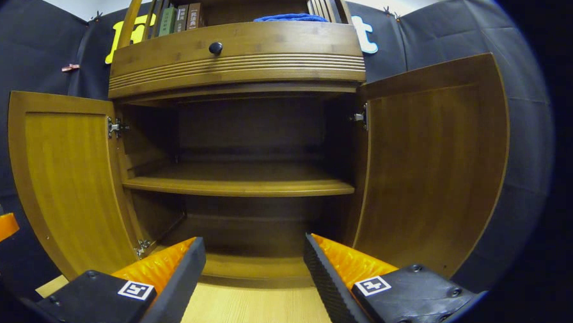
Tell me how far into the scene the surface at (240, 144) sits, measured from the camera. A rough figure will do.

The surface at (240, 144) has a depth from the camera of 28 inches.

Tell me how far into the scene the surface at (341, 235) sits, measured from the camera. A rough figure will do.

The surface at (341, 235) has a depth from the camera of 19 inches.

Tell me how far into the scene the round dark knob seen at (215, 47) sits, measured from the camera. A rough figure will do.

The round dark knob seen at (215, 47) has a depth from the camera of 12 inches.

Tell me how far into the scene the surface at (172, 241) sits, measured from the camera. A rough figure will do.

The surface at (172, 241) has a depth from the camera of 22 inches.

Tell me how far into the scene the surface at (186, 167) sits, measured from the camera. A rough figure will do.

The surface at (186, 167) has a depth from the camera of 23 inches.

